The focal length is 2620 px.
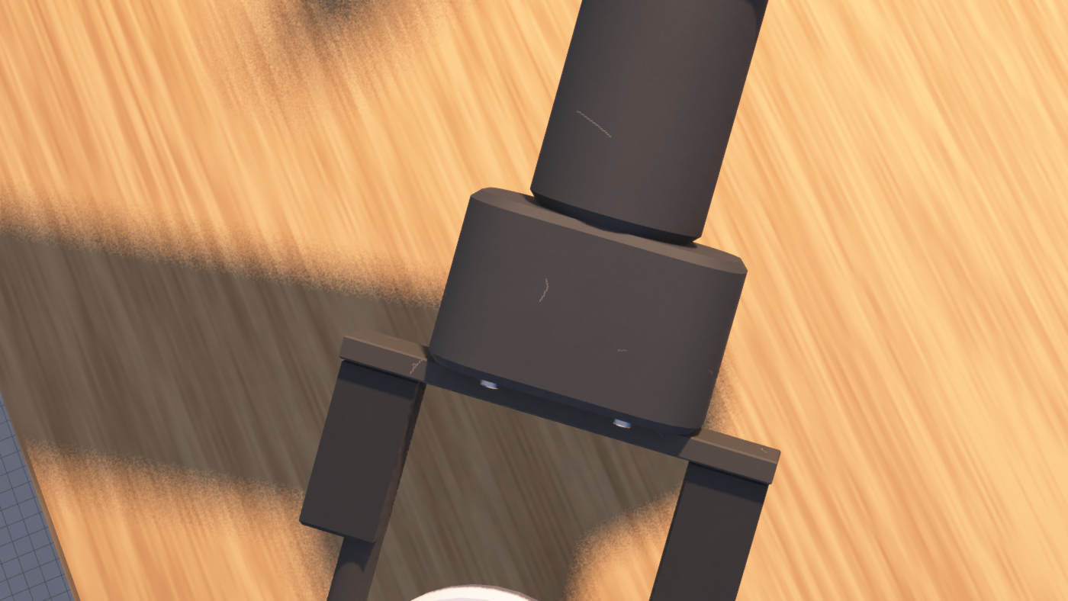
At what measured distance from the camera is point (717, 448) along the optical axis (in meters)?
0.64

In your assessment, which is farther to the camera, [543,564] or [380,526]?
[543,564]

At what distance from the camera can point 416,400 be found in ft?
2.16

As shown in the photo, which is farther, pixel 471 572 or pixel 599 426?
pixel 471 572

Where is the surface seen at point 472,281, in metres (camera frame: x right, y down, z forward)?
(-0.015, -0.005, 0.639)

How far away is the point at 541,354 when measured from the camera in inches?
25.04

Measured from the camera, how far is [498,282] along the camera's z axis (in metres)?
0.64

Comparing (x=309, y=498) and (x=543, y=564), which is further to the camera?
(x=543, y=564)

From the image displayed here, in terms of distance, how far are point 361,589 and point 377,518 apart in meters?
0.02

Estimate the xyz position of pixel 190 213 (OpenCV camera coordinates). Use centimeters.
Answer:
(-10.6, -2.7, 81.2)

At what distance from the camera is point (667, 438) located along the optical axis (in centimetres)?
64.4

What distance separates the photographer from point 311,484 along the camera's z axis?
0.66 metres

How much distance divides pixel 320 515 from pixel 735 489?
10.4 centimetres

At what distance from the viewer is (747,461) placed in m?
0.64

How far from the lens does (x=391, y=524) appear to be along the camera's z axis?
0.78 meters

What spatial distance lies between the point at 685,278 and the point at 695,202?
0.068 ft

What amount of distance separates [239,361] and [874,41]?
22.1 centimetres

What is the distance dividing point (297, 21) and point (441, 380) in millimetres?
218

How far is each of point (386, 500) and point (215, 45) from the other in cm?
22.4

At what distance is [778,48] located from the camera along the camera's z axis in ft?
2.69

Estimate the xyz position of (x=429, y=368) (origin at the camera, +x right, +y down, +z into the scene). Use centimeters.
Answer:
(-2.6, 1.7, 65.0)
